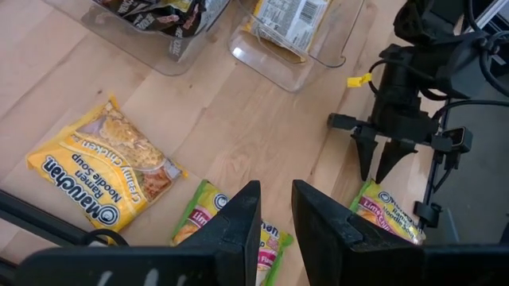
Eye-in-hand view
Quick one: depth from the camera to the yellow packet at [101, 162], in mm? Close to 283mm.
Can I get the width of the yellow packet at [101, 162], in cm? About 12.9cm.
